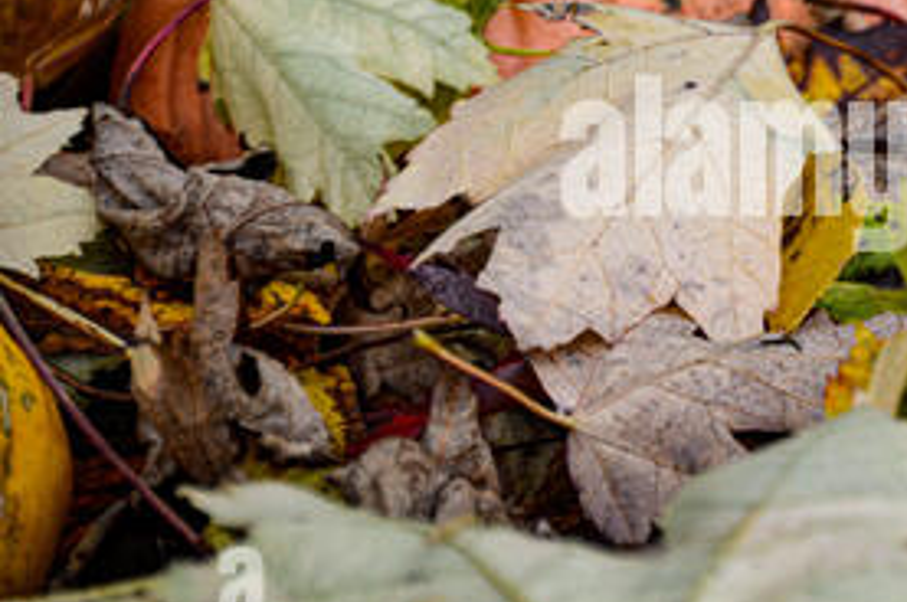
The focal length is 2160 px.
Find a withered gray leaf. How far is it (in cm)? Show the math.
Location: (679, 407)
Edge pixels: (568, 449), (852, 341)
Size in pixels = sqrt((852 - 568)^2 + (449 - 341)^2) = 304 px
True size ≈ 6.6 cm
Distance = focal length * true size / size in pixels = 2160 * 6.6 / 304 = 46.9 cm
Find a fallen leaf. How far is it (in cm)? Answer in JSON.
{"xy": [564, 597], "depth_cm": 38.3}
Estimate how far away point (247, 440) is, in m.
0.464
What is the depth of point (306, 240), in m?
0.499
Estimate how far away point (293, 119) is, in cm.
52.7
